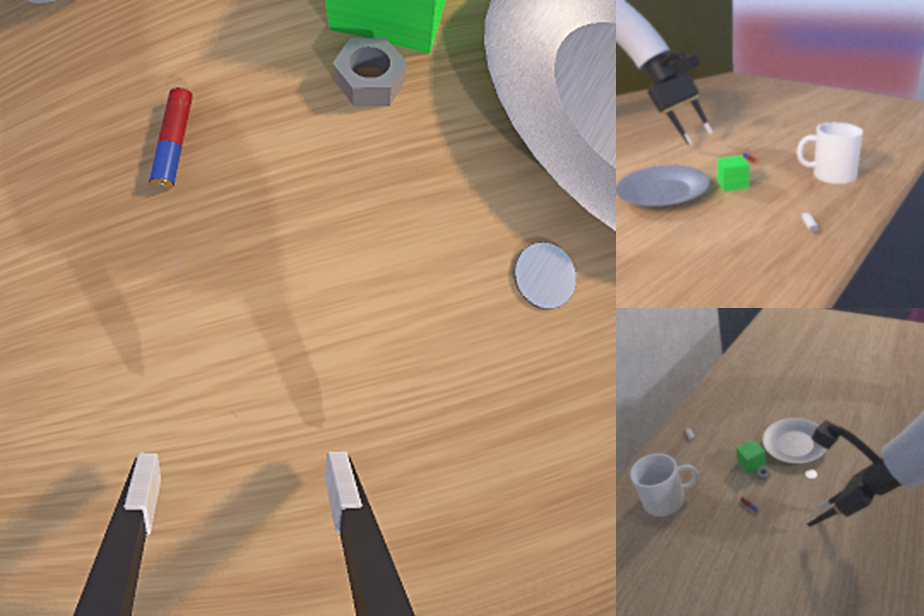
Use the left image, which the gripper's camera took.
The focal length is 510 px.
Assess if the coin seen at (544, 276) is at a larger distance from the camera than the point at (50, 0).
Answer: no
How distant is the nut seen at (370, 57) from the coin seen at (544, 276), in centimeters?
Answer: 11 centimeters
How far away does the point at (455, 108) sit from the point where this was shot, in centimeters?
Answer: 19 centimeters
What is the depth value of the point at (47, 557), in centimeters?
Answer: 17 centimeters
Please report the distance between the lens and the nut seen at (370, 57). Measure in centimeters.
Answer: 19 centimeters
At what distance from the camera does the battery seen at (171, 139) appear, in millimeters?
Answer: 193 millimeters
